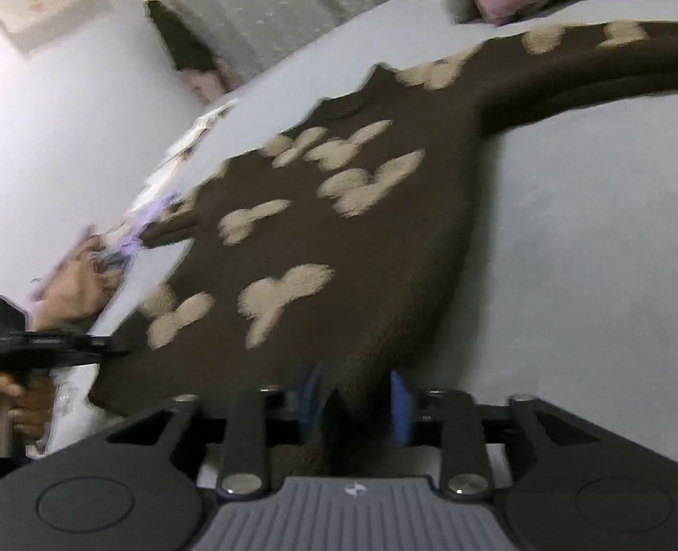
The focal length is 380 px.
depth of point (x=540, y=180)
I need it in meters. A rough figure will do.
0.23m.
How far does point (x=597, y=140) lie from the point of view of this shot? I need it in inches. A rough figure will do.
9in.
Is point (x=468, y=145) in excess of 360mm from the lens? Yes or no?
No.
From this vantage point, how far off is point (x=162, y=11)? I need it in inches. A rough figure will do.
86in.
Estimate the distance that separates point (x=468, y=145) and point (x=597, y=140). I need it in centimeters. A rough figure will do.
10cm.
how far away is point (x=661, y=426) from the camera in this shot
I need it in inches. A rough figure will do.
4in.
